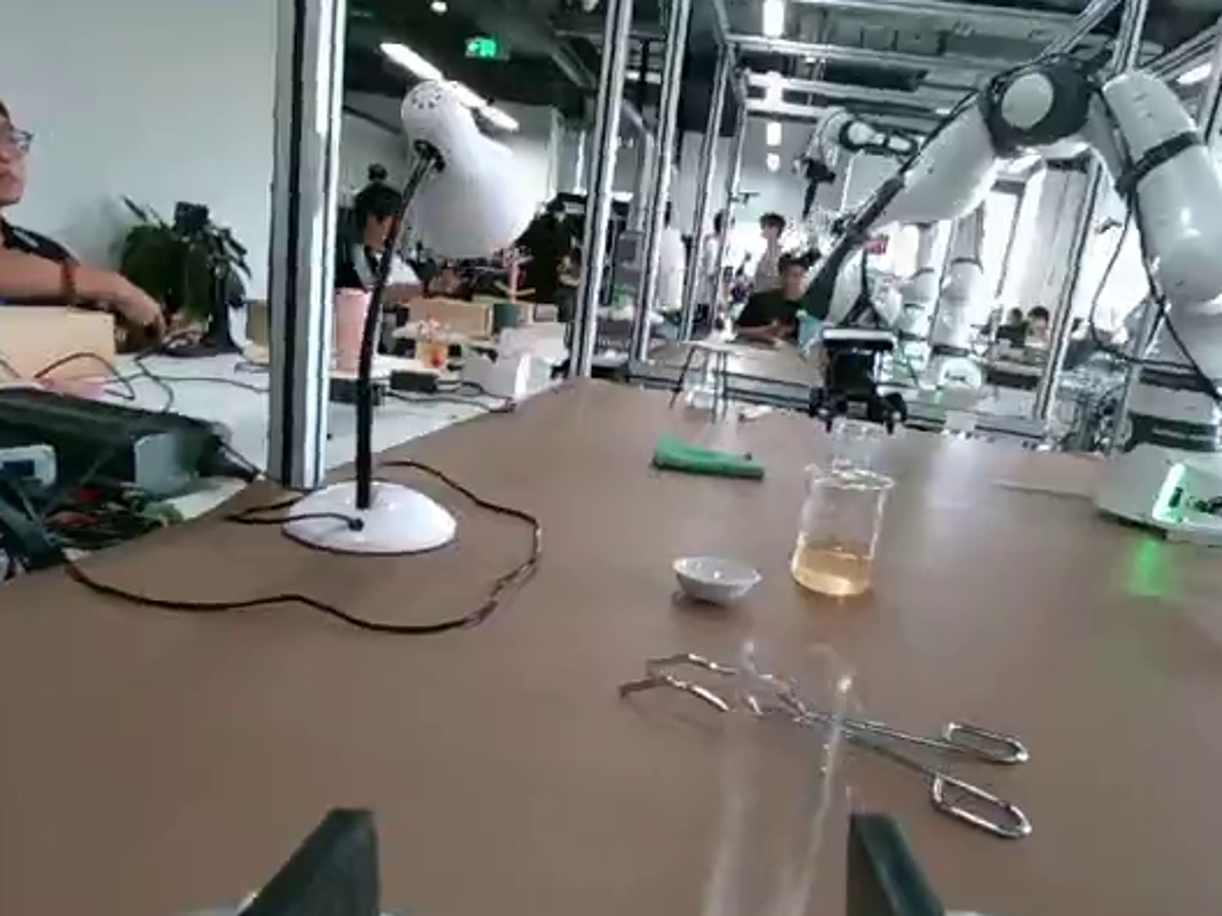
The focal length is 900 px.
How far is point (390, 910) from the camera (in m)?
0.331
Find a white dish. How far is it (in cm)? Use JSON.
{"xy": [710, 578], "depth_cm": 70.3}
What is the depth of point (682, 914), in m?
0.349
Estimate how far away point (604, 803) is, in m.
0.416
